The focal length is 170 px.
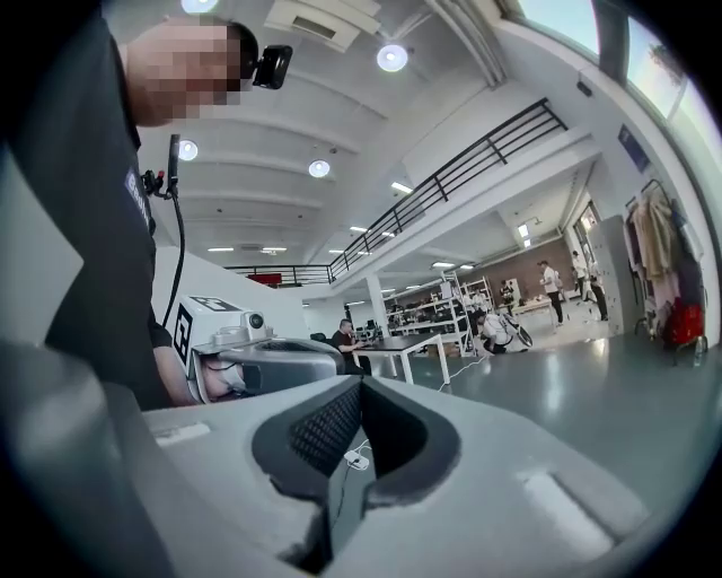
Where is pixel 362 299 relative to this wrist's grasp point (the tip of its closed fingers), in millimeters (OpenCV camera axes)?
(-4, 351, 6732)

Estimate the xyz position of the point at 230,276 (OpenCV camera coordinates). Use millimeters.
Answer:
(-3108, -323, 3418)

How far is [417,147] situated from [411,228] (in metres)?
2.09

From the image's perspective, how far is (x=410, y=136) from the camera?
3133mm

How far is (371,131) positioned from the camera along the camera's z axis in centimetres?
365.8

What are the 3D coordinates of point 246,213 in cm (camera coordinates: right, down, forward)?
(-433.9, -282.7, 532.8)

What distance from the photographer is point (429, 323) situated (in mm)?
3380

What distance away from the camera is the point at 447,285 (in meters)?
2.93

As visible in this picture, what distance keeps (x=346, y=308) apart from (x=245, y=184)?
573.4cm

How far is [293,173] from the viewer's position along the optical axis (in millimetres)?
4618

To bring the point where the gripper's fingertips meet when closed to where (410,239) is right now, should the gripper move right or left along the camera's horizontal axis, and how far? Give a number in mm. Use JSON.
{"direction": "right", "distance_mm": 989}

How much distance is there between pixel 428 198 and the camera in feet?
10.18

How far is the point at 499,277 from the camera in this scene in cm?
568.0

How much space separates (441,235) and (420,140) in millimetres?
2418

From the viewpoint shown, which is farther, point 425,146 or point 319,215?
point 319,215

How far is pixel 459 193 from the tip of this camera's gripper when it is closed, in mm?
3258

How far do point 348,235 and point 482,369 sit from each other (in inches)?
275.73

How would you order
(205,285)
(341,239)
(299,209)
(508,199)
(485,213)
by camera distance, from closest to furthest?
(508,199), (485,213), (205,285), (299,209), (341,239)

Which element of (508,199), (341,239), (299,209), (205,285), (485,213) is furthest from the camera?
(341,239)

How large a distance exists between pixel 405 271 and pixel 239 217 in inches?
253.31

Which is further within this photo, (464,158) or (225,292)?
(225,292)

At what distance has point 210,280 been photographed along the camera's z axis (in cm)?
306.8

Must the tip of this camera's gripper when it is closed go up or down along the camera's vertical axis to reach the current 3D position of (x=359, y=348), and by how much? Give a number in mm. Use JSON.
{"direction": "down", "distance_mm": 832}

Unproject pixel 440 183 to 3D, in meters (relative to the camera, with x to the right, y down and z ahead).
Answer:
(1.527, -2.095, 2.873)

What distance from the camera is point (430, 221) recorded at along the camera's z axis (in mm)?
2921

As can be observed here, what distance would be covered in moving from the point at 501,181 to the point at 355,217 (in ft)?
17.45
